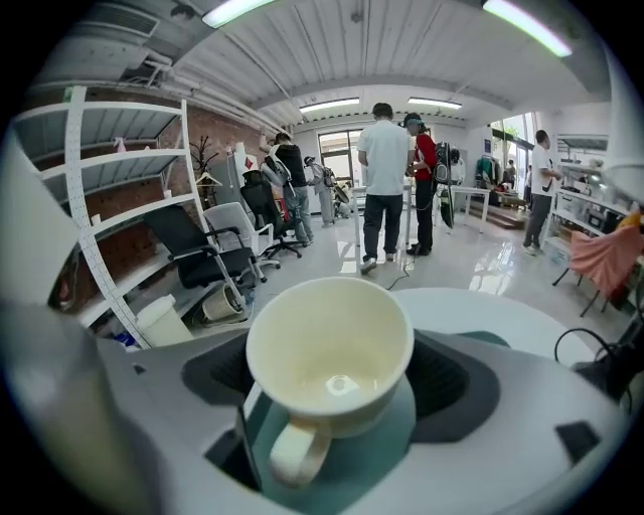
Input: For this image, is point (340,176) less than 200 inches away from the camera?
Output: Yep.
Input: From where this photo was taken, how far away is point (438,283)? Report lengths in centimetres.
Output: 115.7 centimetres.
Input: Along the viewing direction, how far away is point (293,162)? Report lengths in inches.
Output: 68.9 inches.
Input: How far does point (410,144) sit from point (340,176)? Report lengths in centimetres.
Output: 351.4 centimetres.
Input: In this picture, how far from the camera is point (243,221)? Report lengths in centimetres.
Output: 126.9 centimetres.
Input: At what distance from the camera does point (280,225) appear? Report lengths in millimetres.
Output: 1766 millimetres.
